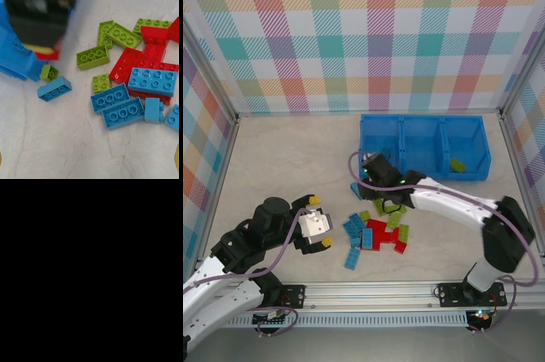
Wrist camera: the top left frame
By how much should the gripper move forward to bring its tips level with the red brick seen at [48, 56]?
6.7 inches
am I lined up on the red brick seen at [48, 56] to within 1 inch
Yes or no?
No
